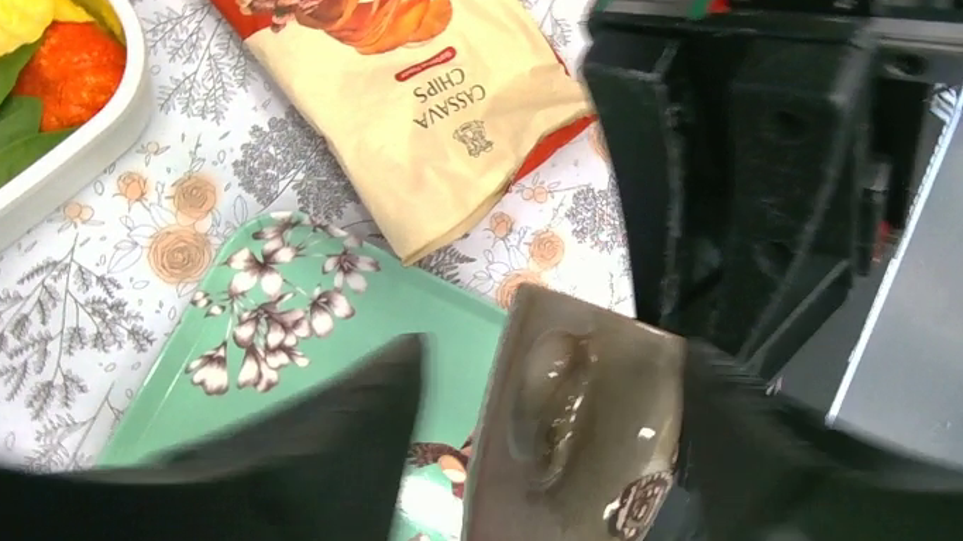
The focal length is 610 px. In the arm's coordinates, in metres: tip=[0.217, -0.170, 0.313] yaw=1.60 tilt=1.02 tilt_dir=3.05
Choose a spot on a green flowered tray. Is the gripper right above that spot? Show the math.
Green flowered tray: pixel (306, 295)
Where the gripper would land: (541, 349)
Gap right in the picture ~ -0.115 m
Gap up in the picture ~ 0.039 m
Picture right, in the arm's axes = (cos(yaw), sin(yaw)) = (cos(1.60), sin(1.60)) = (-0.029, 1.000)
Picture up, in the arm's axes = (-sin(yaw), cos(yaw)) = (-1.000, -0.029)
Move = gap right * picture right + gap up * picture up = -0.115 * (-0.029, 1.000) + 0.039 * (-1.000, -0.029) = (-0.036, -0.116) m
Target = tip + move = (0.217, -0.170) + (-0.036, -0.116) = (0.181, -0.286) m
Length of the move = sqrt((-0.036)**2 + (-0.116)**2) = 0.121 m
Lined up (within 0.02 m)? 0.121 >= 0.02, so no
